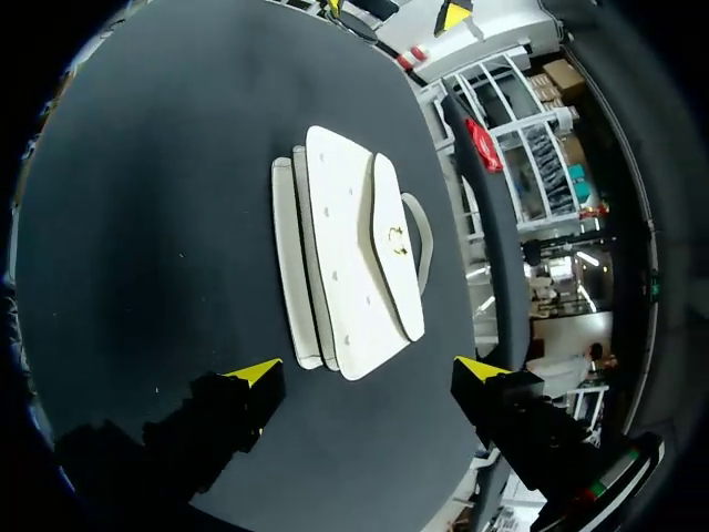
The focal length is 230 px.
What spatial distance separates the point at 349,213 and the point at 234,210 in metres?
0.097

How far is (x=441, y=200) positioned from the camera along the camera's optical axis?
0.448 metres

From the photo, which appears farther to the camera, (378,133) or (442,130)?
(442,130)

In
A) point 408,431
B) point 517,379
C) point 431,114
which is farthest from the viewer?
point 431,114

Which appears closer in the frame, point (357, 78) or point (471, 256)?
point (357, 78)

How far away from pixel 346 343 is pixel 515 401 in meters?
0.115

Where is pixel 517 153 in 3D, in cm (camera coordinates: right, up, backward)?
(198.3, 159.2, -230.6)

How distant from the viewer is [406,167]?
1.206 ft

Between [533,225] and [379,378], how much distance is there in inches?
97.76

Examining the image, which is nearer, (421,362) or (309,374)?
(309,374)

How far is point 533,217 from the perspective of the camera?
2.219 m

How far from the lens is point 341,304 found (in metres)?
0.160

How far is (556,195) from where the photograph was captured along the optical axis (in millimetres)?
1771

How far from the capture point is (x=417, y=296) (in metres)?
0.233

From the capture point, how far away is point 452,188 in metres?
2.441

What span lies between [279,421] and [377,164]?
0.834 feet

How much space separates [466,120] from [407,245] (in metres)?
1.000

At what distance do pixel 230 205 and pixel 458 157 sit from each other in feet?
3.593

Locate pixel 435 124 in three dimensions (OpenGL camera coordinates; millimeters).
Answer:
(911, 1982, -2546)

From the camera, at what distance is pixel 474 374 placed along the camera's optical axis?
8.9 centimetres

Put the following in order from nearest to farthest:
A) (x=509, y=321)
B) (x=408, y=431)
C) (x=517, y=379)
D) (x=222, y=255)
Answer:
(x=517, y=379) → (x=222, y=255) → (x=408, y=431) → (x=509, y=321)

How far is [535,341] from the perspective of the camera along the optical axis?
11.094ft

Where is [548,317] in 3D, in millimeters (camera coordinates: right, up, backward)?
(3517, -830, -3476)
